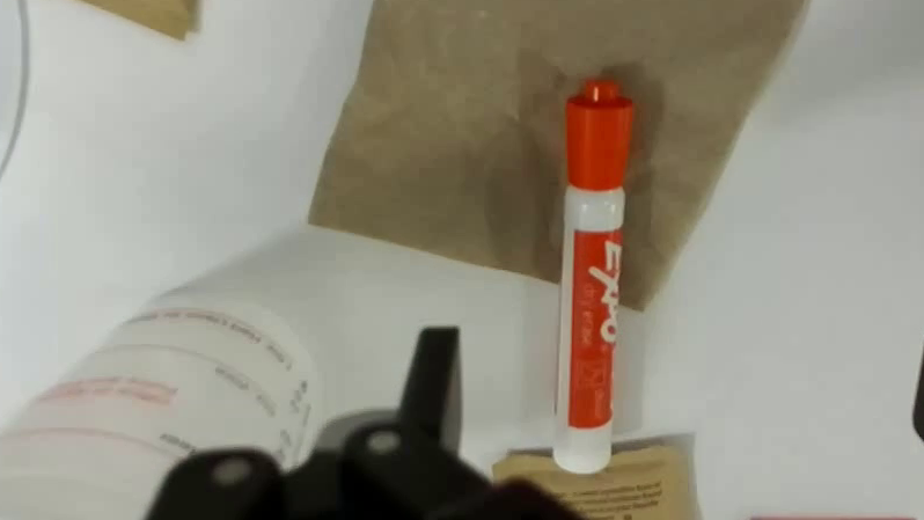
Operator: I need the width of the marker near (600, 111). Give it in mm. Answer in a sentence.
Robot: My estimate is 16 millimeters.
